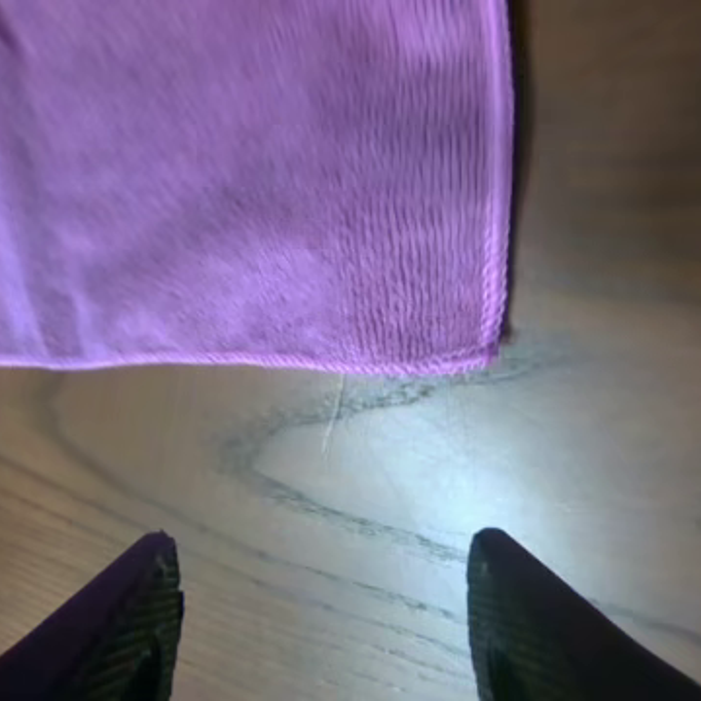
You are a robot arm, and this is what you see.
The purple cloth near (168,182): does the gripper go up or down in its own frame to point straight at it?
Up

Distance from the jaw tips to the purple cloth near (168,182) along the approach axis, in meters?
0.121 m

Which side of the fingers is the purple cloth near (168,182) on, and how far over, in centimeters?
Left 4.5 cm

